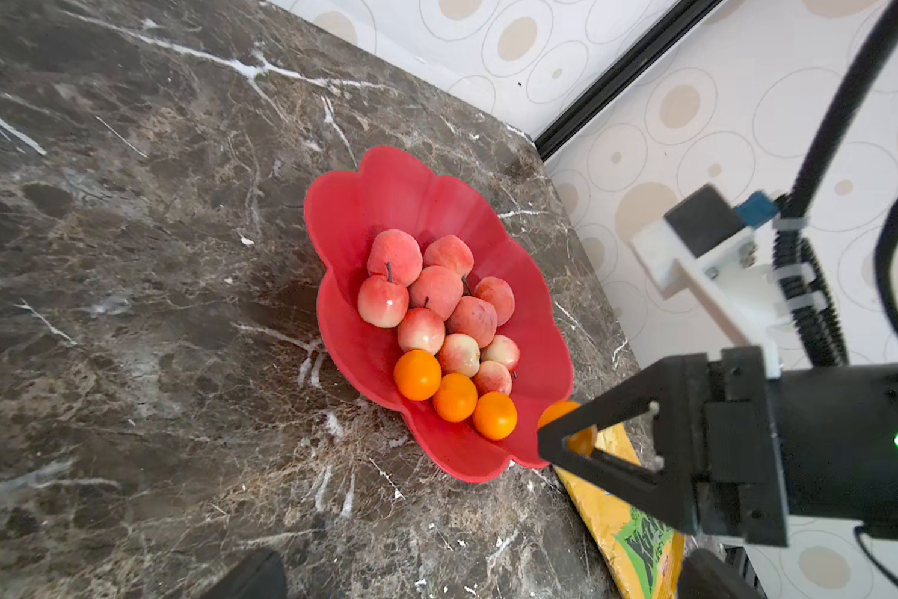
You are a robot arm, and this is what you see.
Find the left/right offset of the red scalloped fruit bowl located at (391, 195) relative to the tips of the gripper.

0.071 m left, roughly.

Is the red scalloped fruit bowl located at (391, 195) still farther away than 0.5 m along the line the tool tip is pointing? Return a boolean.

false

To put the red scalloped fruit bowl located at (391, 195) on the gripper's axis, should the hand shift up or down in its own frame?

Move up.

